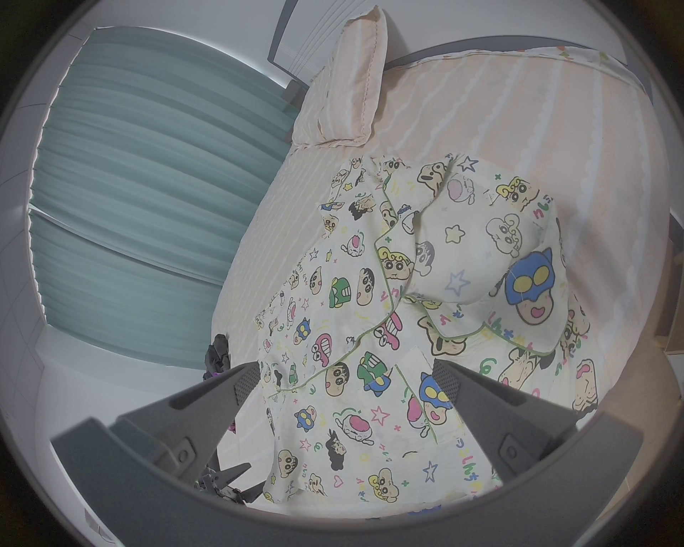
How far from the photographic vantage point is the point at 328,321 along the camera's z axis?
0.28 metres

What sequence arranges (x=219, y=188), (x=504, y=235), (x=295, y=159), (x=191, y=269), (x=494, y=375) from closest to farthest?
(x=494, y=375)
(x=504, y=235)
(x=295, y=159)
(x=219, y=188)
(x=191, y=269)

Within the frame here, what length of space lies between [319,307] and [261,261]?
452mm

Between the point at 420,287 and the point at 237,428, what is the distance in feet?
2.52

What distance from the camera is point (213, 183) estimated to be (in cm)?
114.2

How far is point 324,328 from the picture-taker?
285mm

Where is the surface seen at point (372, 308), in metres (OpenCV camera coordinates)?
(0.039, 0.044, 0.227)

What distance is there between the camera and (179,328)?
1.62 meters

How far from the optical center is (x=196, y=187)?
109.1 centimetres

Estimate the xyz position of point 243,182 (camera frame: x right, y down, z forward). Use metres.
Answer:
(-0.766, -0.714, 1.248)

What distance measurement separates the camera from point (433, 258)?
0.618ft

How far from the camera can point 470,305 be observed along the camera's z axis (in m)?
0.14

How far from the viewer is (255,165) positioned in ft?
4.01

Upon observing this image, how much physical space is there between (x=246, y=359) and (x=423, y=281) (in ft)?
1.95

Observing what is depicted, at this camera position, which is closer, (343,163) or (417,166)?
(417,166)

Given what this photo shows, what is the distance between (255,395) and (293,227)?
0.49 metres

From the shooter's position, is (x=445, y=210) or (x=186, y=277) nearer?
(x=445, y=210)

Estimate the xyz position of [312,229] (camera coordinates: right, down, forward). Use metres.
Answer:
(-0.066, -0.103, 0.422)

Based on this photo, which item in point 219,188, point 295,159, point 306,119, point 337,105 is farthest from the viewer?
point 219,188

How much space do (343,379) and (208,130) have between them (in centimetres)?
166.2

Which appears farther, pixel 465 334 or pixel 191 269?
pixel 191 269

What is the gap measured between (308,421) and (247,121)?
1709mm

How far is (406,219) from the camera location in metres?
0.21
